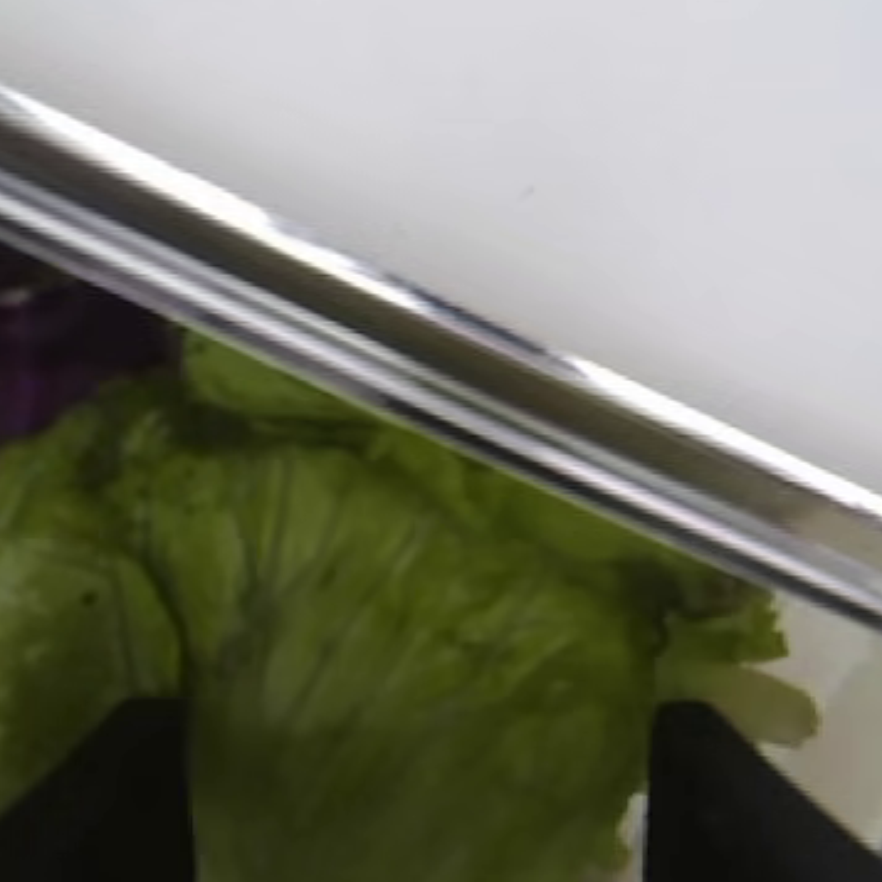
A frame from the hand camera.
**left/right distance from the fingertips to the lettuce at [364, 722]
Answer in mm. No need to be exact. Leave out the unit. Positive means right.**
-6

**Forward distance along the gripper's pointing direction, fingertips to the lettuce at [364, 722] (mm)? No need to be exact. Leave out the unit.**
12

